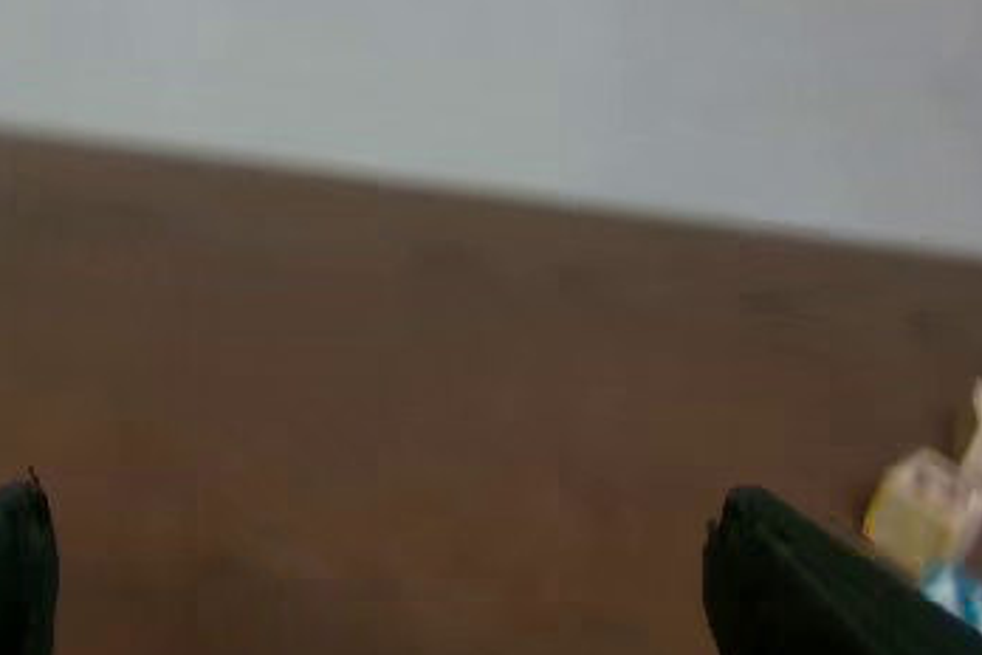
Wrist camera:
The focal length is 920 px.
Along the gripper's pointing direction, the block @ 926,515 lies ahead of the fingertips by 189 millimeters.
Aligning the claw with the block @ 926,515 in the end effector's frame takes 206 millimeters to the right and 185 millimeters down.
